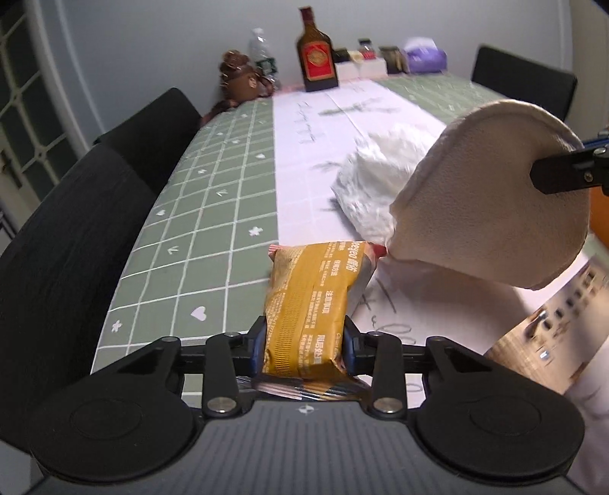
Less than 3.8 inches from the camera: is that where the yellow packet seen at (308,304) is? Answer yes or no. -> no
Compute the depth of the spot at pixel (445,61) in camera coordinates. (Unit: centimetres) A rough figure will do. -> The camera is 70 centimetres from the spot at pixel (445,61).
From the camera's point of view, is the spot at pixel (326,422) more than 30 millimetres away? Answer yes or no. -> yes
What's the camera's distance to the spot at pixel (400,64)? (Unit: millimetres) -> I'd say 732 millimetres.
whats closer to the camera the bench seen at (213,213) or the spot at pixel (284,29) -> The bench seen at (213,213) is closer.
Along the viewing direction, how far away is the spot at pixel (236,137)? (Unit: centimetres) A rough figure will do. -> Its depth is about 52 centimetres.
